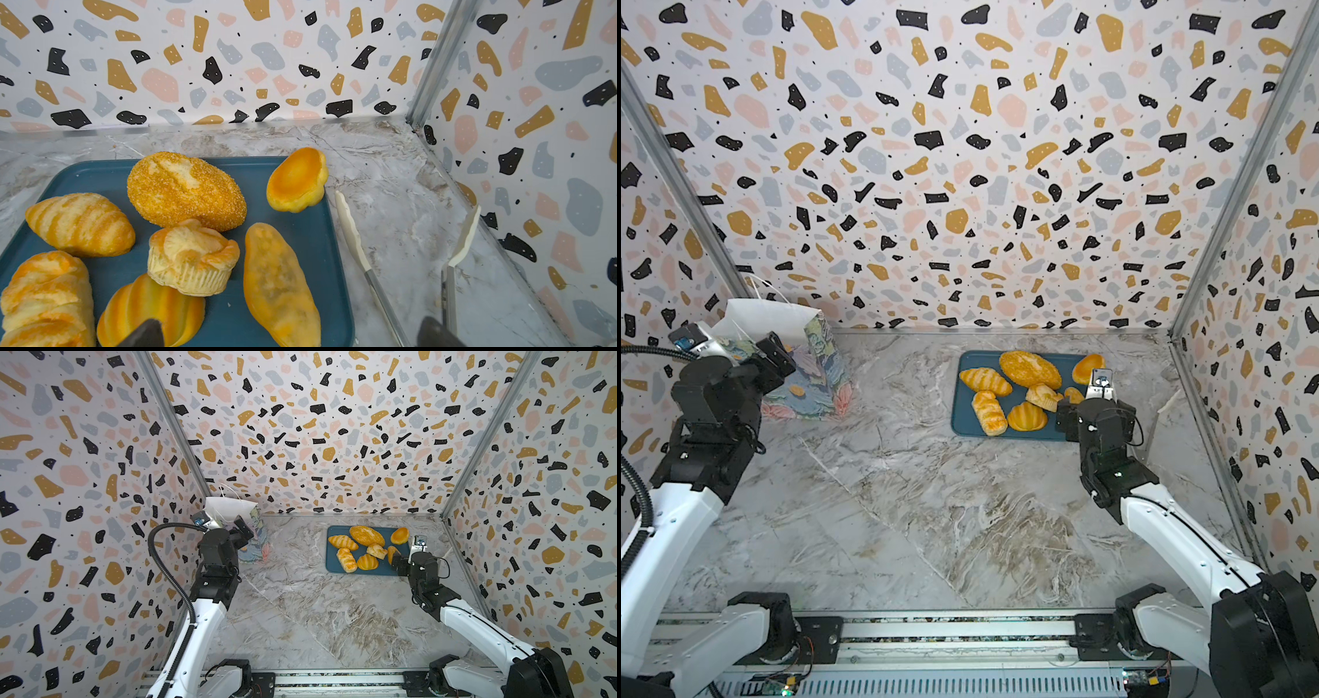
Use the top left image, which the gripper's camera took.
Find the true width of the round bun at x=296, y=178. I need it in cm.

about 7.0 centimeters

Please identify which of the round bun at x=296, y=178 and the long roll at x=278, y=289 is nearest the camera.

the long roll

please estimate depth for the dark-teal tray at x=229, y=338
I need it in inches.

about 10.2 inches

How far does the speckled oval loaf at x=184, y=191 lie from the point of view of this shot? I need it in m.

about 0.305 meters

